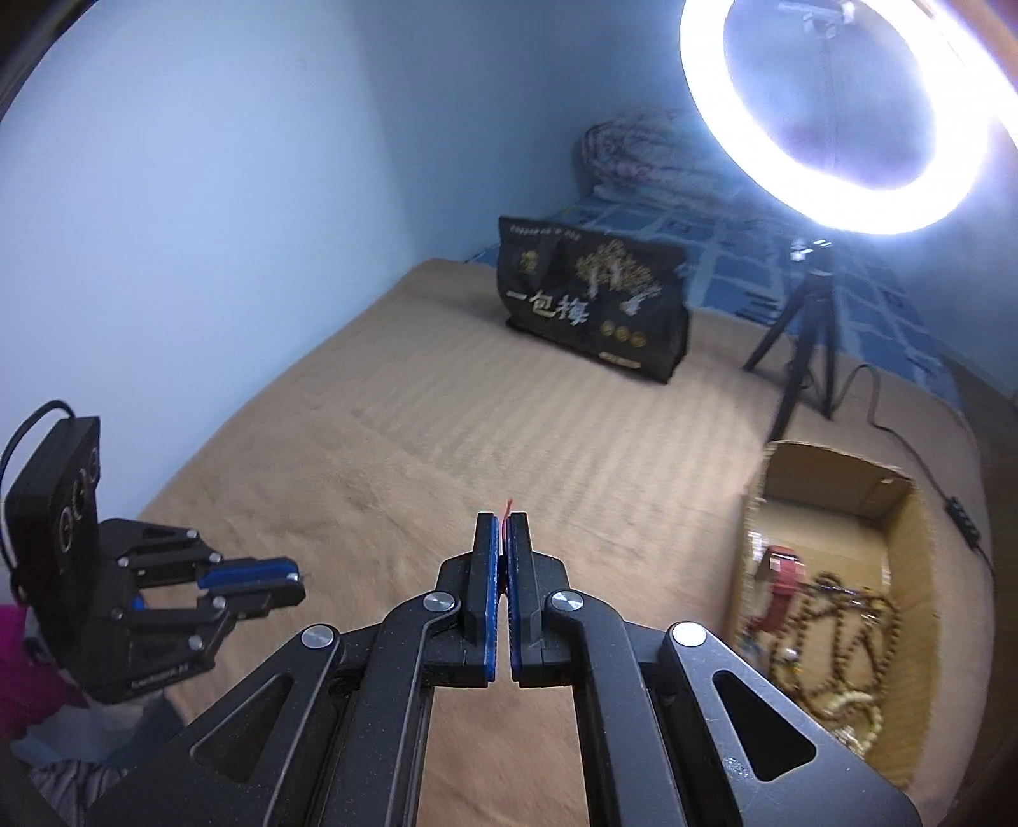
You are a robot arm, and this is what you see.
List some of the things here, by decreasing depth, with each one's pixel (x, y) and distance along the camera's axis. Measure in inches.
1. black packaging bag: [618, 301], 15.1 in
2. black tripod: [814, 296], 9.7 in
3. red wristwatch: [780, 574], 6.9 in

